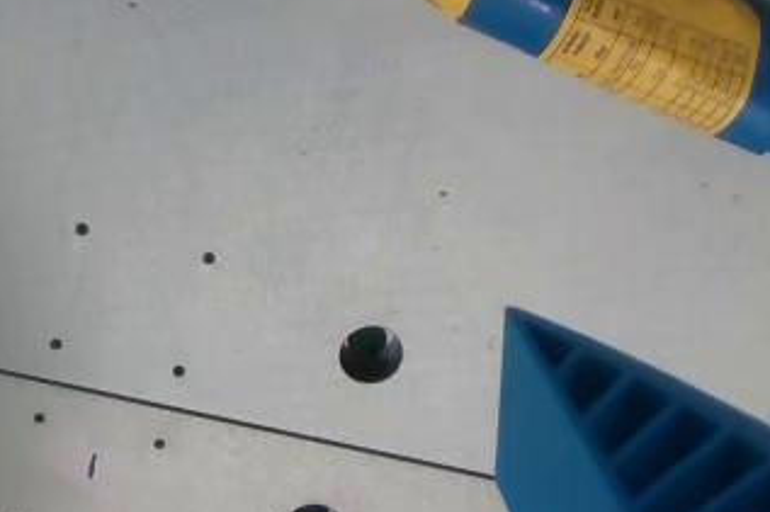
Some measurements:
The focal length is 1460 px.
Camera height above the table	0.38 meters
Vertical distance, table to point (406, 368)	0.00 meters
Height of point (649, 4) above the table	0.03 meters
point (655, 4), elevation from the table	0.03 meters
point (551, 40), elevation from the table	0.03 meters
